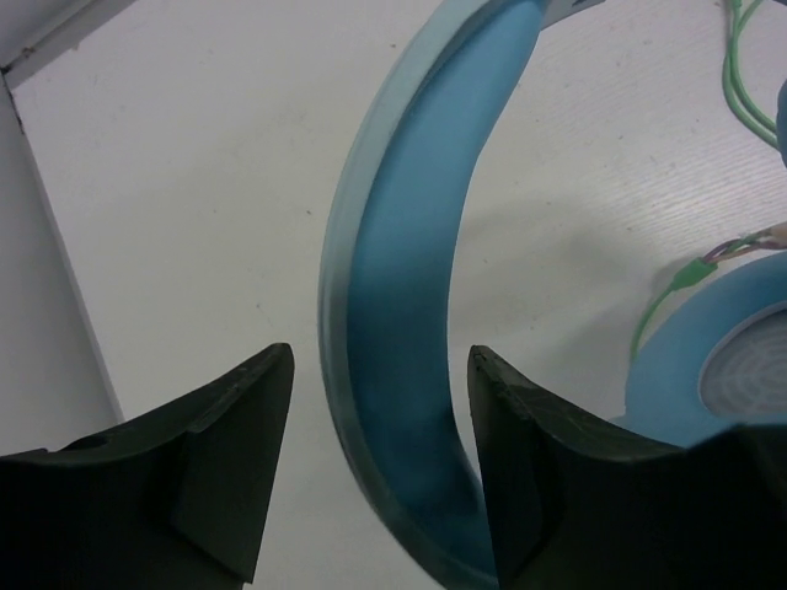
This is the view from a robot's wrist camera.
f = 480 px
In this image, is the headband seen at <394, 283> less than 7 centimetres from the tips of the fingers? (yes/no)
yes

